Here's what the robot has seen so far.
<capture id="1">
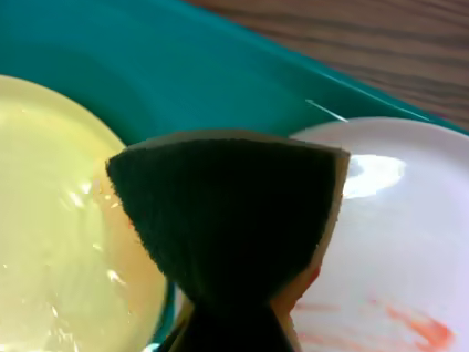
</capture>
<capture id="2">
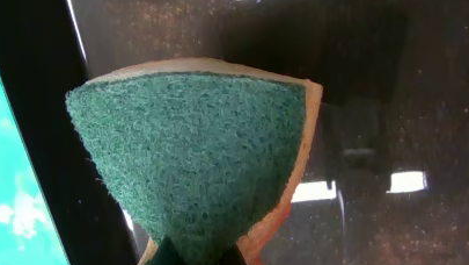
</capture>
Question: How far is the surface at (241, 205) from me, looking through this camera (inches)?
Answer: 3.1 inches

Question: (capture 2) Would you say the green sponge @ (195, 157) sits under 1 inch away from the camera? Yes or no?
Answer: no

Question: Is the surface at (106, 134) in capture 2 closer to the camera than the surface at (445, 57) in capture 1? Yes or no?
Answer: yes

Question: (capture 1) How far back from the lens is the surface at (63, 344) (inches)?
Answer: 7.7 inches

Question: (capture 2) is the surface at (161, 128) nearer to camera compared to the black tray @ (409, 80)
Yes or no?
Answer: yes

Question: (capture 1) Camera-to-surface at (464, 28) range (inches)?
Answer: 7.0 inches

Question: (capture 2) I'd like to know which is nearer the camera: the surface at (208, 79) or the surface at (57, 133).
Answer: the surface at (208, 79)

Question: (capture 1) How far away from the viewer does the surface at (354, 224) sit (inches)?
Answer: 7.0 inches

